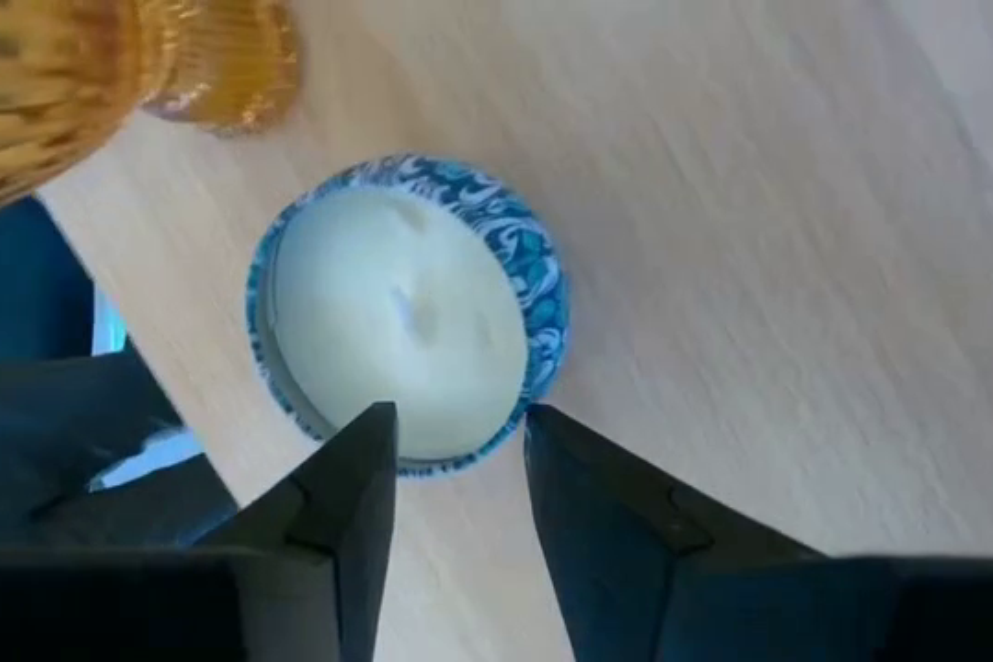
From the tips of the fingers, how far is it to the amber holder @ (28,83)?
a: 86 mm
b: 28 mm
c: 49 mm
a: 86 mm
